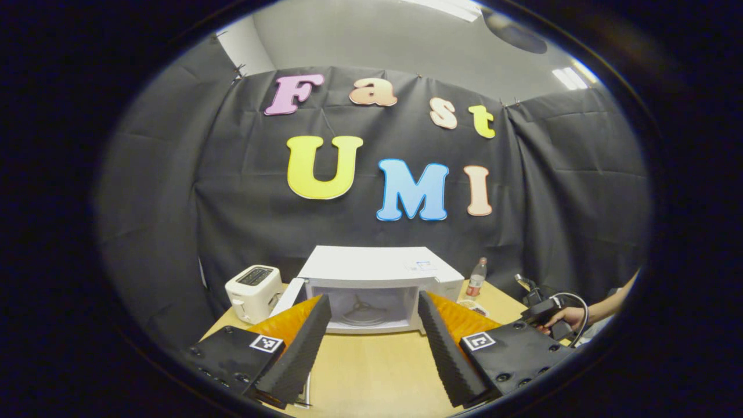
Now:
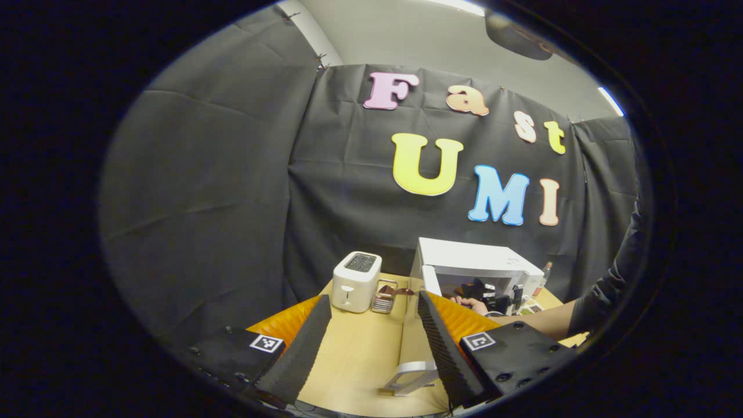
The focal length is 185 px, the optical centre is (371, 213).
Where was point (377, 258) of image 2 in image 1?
[274, 270]
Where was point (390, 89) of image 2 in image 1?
[293, 92]
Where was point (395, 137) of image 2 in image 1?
[290, 141]
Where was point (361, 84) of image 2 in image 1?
[266, 91]
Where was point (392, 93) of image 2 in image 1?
[294, 96]
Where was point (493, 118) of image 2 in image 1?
[403, 107]
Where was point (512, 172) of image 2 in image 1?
[426, 163]
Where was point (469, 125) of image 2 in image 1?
[374, 118]
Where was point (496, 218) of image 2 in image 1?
[411, 215]
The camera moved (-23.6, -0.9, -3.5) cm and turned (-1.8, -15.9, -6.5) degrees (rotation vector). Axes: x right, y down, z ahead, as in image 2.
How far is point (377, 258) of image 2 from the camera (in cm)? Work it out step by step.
In image 1: (274, 270)
Lens distortion: too large to triangulate
Depth ≈ 70.6 cm
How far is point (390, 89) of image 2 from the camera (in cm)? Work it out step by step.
In image 1: (293, 92)
Lens distortion: too large to triangulate
Depth ≈ 82.8 cm
